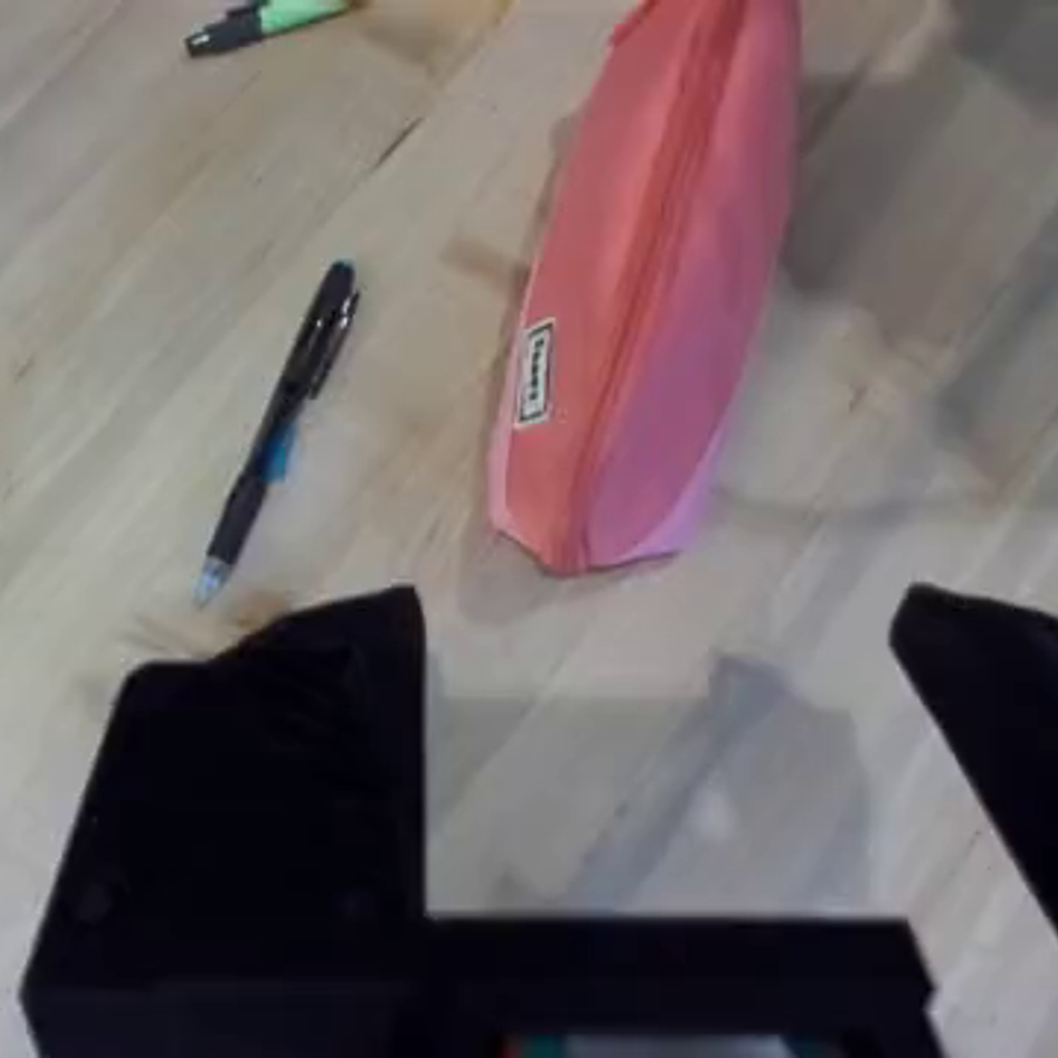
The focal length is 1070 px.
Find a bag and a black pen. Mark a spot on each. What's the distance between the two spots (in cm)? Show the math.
Bag: pixel (650, 277), depth ≈ 32.9 cm
Black pen: pixel (339, 298), depth ≈ 42.0 cm
Difference across the image ≈ 10.3 cm
Depth difference = 42.0 - 32.9 = 9.1 cm
Straight-line distance = √(difference across the image² + depth difference²) = √(10.3² + 9.1²) = 13.7 cm
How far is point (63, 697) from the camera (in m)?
0.40
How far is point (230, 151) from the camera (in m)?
0.45
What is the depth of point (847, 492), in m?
0.40
